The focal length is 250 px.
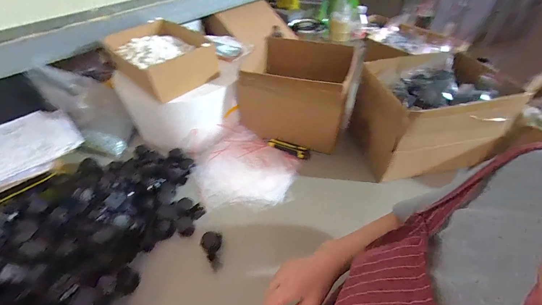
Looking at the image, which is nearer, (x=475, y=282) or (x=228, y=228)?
(x=475, y=282)

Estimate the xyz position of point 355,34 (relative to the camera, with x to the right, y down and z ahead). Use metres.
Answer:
(0.381, -0.528, 1.113)

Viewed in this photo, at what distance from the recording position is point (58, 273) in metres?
0.456

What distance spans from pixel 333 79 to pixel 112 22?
82.5cm

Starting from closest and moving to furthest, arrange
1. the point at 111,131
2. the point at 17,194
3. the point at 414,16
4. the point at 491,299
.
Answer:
the point at 491,299, the point at 17,194, the point at 111,131, the point at 414,16

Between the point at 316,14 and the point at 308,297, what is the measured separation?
1.832 m

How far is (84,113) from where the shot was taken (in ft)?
2.531

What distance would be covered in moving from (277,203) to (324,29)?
3.373 feet

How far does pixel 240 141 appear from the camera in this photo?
81.0 centimetres

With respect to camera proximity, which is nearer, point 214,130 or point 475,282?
point 475,282

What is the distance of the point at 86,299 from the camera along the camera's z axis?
454 mm

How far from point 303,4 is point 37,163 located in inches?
60.99

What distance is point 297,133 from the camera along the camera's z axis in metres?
0.778

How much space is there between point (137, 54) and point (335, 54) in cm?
60.9

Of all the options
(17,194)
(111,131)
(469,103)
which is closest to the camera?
(469,103)

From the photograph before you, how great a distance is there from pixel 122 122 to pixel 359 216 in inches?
31.45

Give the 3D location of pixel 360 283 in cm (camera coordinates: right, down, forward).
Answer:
(10.4, 15.3, 28.8)

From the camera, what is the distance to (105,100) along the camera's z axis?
0.789 m

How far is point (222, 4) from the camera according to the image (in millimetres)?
1049

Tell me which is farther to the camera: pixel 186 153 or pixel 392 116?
pixel 186 153

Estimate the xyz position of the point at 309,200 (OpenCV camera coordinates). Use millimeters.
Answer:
(106, 133, 685)

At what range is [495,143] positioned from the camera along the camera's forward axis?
0.659m

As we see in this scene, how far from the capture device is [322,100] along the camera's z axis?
0.649 meters
